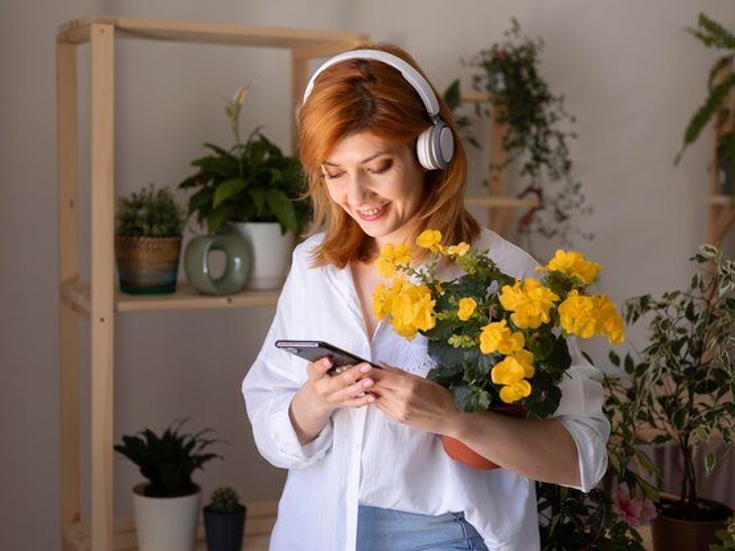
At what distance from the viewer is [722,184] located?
371 cm

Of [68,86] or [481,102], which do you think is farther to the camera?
[481,102]

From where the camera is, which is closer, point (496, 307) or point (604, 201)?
point (496, 307)

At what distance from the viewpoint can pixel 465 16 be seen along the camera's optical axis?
326cm

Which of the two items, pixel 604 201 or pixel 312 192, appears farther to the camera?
pixel 604 201

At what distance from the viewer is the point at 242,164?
7.84 ft

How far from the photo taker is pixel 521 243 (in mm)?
3447

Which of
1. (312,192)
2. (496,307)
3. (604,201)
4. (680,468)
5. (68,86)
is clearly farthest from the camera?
(604,201)

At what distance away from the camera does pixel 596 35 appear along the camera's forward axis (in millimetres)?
3519

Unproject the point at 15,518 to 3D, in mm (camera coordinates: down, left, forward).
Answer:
(606, 877, 2743)

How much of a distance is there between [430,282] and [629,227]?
2.32 metres

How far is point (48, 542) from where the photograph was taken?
109 inches

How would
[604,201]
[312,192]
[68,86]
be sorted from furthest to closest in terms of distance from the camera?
1. [604,201]
2. [68,86]
3. [312,192]

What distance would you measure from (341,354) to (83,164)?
1.55 m

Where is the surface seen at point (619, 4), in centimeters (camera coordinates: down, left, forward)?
(-87, -81, 355)

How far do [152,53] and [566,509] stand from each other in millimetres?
1525

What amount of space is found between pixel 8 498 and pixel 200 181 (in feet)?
3.20

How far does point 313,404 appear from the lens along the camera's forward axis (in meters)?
1.53

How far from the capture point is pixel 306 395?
1.54 metres

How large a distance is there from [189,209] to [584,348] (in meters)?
1.66

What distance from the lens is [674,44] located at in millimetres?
3684

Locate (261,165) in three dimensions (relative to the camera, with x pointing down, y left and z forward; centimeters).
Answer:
(-24, 23, 240)

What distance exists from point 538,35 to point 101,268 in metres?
1.75
